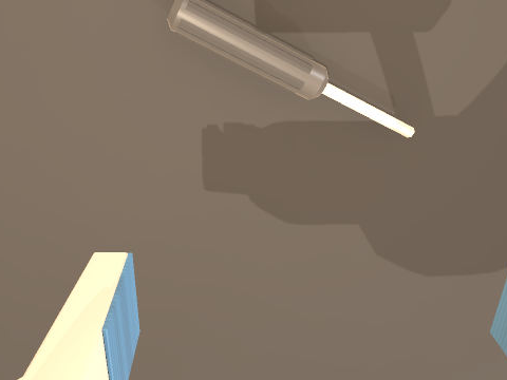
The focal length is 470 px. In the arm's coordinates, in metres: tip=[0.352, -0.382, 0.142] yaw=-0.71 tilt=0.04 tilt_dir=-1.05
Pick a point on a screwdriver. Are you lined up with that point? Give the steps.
Screwdriver: pixel (264, 56)
Where the gripper would land: (260, 112)
Error right in the picture ≈ -0.001 m
Error up in the picture ≈ 0.028 m
Picture right, in the arm's axes = (cos(yaw), sin(yaw)) = (cos(-0.71), sin(-0.71)) = (0.758, -0.652)
Picture up, in the arm's axes = (-sin(yaw), cos(yaw)) = (0.652, 0.758)
Move = error right × picture right + error up × picture up = -0.001 × (0.758, -0.652) + 0.028 × (0.652, 0.758) = (0.017, 0.022) m
Target = tip + move = (0.352, -0.382) + (0.017, 0.022) = (0.369, -0.360) m
Distance to move = √(0.017² + 0.022²) = 0.028 m
Lined up (within 0.02 m)? 0.028 ≥ 0.02, so no
